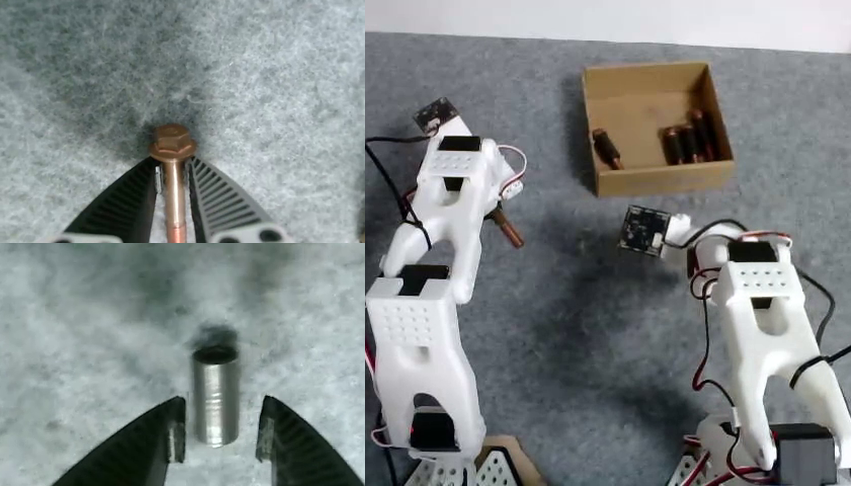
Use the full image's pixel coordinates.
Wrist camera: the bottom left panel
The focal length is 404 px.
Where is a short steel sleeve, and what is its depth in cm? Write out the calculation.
Position in the image: (214, 393)
Endpoints: (214, 345), (214, 447)
Span in pixels = 447 - 345 = 102 px
Physical span ≈ 3.8 cm
Distance = focal length × physical span / span in pixels = 404 × 3.8 / 102 = 15.1 cm
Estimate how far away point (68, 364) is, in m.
0.138
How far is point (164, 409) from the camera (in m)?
0.119
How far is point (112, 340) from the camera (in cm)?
14.1
